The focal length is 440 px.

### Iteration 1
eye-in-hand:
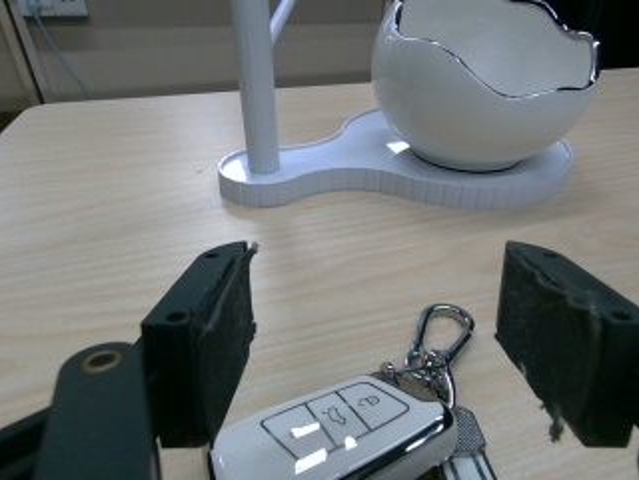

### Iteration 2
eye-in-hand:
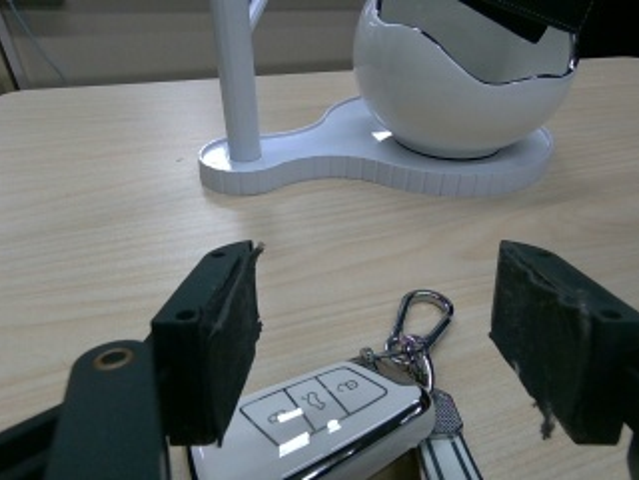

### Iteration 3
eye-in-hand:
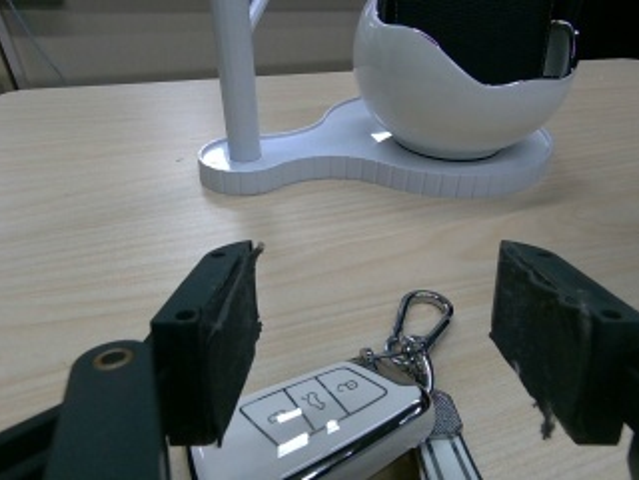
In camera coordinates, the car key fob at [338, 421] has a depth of 113 mm.
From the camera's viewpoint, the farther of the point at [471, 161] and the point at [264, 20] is the point at [264, 20].
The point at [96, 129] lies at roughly 339 mm from the camera.
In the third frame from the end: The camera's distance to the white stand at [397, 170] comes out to 268 mm.
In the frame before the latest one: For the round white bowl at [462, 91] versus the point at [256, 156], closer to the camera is the round white bowl at [462, 91].
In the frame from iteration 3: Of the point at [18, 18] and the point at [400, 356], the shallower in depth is the point at [400, 356].
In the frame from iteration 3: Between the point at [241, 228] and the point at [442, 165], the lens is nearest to the point at [241, 228].
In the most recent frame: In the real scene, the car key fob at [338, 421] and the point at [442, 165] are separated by 192 mm, point to point.
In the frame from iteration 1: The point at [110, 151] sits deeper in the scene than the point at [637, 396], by 267 mm.
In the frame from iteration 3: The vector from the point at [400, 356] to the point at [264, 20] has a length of 1451 mm.
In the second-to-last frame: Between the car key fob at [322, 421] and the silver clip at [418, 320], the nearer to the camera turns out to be the car key fob.
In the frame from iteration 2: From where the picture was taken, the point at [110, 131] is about 338 mm away.
